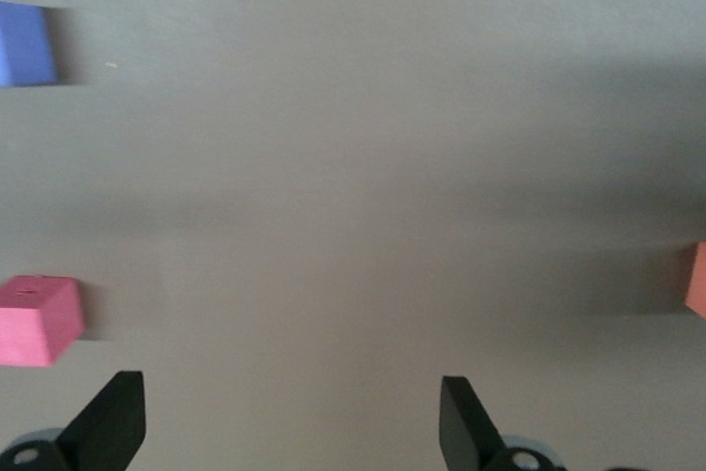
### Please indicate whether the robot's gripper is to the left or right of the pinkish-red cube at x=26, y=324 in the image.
right

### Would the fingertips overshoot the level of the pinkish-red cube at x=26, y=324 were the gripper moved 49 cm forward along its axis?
Yes.

